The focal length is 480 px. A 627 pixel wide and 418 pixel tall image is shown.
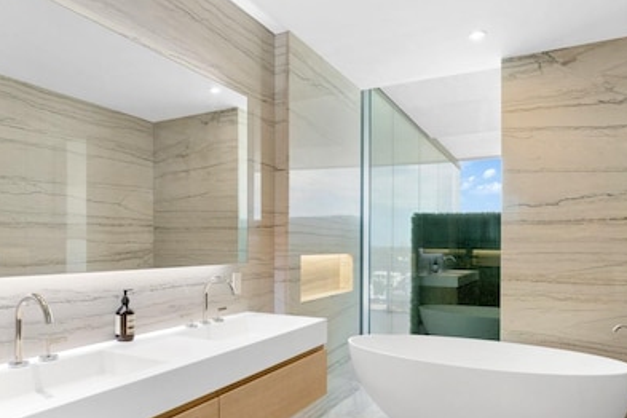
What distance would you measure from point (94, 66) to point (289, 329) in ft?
4.79

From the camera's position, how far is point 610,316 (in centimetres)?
318

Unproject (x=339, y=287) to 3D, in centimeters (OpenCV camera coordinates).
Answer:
(20, 65, 384)

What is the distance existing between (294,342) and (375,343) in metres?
1.23

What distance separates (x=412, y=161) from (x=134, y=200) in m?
2.84

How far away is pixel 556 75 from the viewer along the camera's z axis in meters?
3.45

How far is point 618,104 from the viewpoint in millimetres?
3283

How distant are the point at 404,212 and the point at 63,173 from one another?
3.05 m

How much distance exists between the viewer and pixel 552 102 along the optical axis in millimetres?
3439

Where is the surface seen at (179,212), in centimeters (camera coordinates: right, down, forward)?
(-67, 3, 233)

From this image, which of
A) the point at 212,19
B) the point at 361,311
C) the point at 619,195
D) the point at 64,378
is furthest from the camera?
the point at 361,311

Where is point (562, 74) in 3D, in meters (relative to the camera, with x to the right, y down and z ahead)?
(1.69, -0.90, 3.43)

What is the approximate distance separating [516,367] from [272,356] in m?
1.99

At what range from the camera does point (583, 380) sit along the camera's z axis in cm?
240

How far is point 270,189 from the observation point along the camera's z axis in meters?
3.10

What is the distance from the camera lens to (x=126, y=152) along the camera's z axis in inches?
81.8

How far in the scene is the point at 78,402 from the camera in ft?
3.95

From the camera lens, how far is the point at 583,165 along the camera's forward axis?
10.9 ft

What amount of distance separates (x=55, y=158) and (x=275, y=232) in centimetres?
158

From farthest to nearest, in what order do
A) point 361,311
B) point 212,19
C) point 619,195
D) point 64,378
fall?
1. point 361,311
2. point 619,195
3. point 212,19
4. point 64,378

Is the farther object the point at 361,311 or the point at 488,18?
the point at 361,311

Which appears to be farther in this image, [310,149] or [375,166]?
[375,166]

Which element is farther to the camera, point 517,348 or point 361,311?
point 361,311
